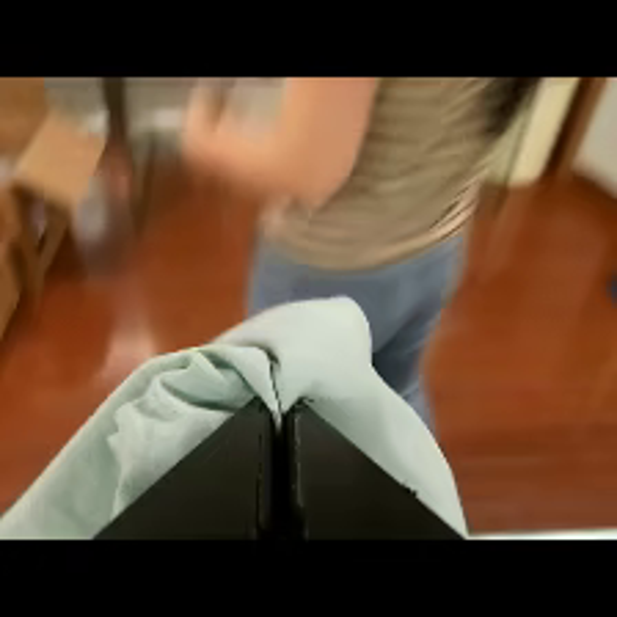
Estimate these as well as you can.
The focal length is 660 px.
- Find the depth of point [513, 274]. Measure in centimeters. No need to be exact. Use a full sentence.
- The range from the camera to point [513, 274] is 224cm.
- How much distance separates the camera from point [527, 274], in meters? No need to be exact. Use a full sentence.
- Looking through the camera, point [527, 274] is about 2.24m away.
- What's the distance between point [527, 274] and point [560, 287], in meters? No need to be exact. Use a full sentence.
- A string stretched from point [527, 274] to point [560, 287] would measure 0.12m.
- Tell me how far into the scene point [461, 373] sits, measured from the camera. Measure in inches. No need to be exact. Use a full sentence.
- The camera is separated from point [461, 373] by 75in.
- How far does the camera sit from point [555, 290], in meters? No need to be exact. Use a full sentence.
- In this image, the depth of point [555, 290] is roughly 2.18m.
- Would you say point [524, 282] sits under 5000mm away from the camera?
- Yes.
